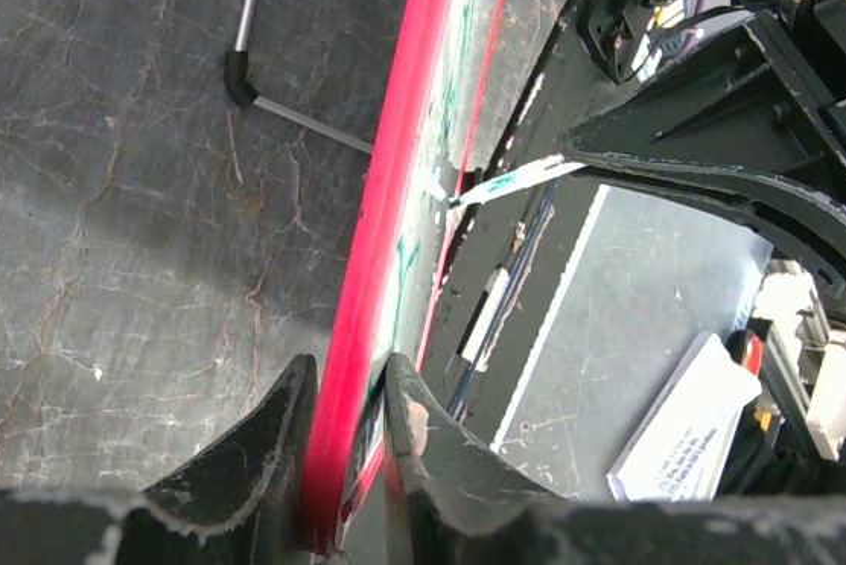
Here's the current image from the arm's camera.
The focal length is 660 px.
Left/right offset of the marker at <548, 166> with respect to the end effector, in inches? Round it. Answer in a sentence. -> The side-to-side move that centers the gripper on the marker at <548, 166> is 3 in to the right.
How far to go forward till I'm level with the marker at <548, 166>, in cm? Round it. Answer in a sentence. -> Counting only the direction the gripper points, the marker at <548, 166> is ahead of the jaw tips by 14 cm.
